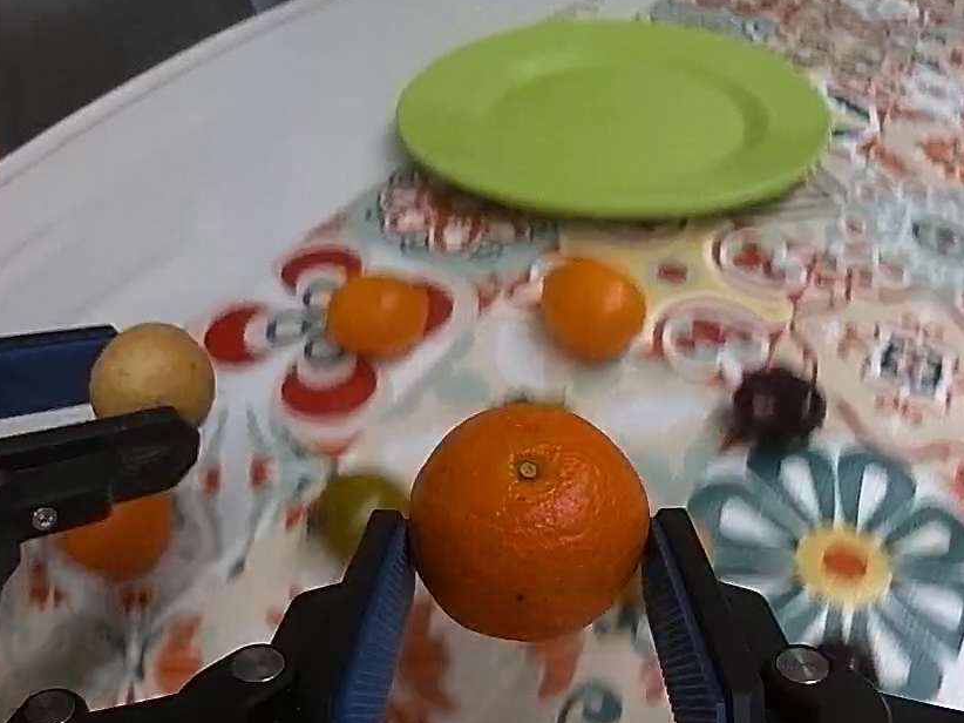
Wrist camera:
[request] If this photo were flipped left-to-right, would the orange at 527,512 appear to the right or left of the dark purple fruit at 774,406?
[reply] Right.
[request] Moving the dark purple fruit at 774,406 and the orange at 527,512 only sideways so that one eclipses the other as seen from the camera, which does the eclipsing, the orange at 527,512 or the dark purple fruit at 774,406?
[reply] The orange.
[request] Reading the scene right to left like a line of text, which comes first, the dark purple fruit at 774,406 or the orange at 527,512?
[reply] The dark purple fruit.
